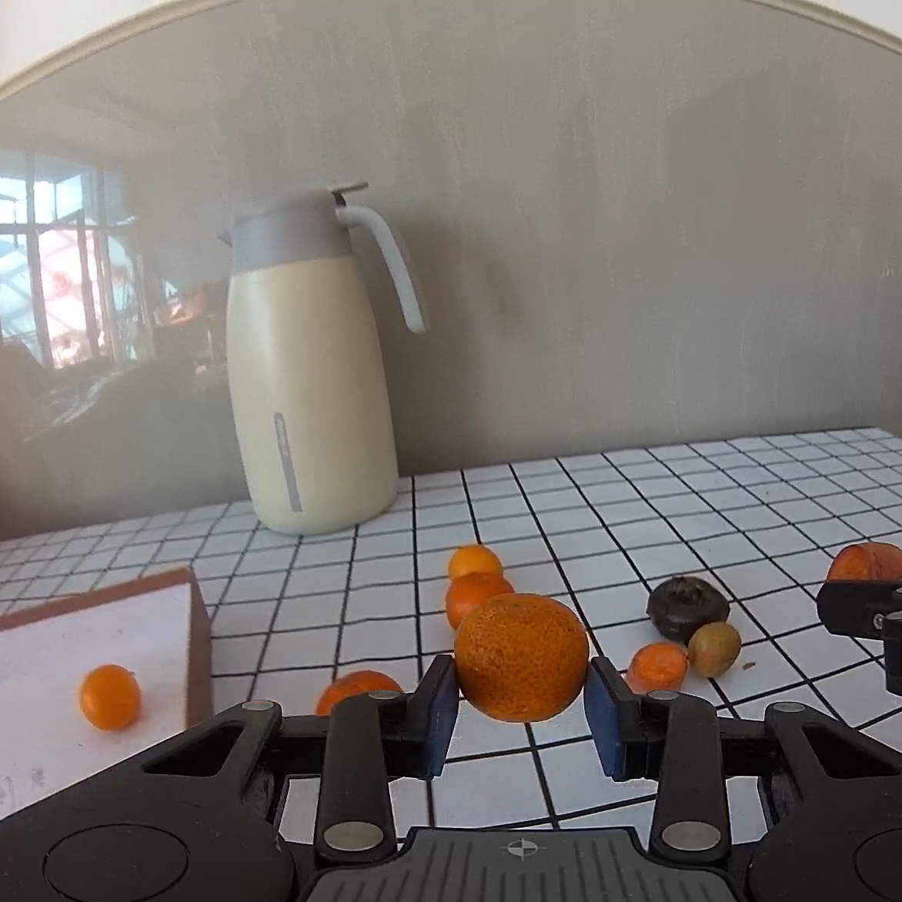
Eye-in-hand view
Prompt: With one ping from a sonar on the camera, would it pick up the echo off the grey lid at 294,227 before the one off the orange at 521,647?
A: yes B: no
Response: B: no

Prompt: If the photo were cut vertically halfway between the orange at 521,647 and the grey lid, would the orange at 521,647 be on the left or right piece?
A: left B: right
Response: B: right

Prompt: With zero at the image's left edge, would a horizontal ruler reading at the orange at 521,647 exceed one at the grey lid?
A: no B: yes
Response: B: yes

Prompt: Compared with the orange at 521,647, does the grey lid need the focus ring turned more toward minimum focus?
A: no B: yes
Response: A: no

